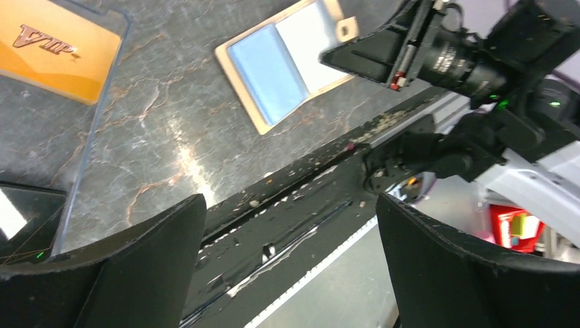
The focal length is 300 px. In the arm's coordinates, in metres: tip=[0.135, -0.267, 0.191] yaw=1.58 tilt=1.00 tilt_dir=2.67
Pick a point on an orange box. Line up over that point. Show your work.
Orange box: at (59, 49)
Going straight down, the gripper lands at: (184, 178)
Error right in the picture: about -0.095 m
Error up in the picture: about 0.096 m
Picture right, in the arm's axes = (cos(yaw), sin(yaw)) = (cos(1.58), sin(1.58)) = (-0.009, 1.000)
Picture up, in the arm's axes = (-sin(yaw), cos(yaw)) = (-1.000, -0.009)
Move = error right * picture right + error up * picture up = -0.095 * (-0.009, 1.000) + 0.096 * (-1.000, -0.009) = (-0.095, -0.096) m
Target = tip + move = (0.135, -0.267) + (-0.095, -0.096) = (0.040, -0.363) m
Length of the move = sqrt((-0.095)^2 + (-0.096)^2) = 0.135 m
Already lined up (within 0.02 m)? 0.135 >= 0.02, so no
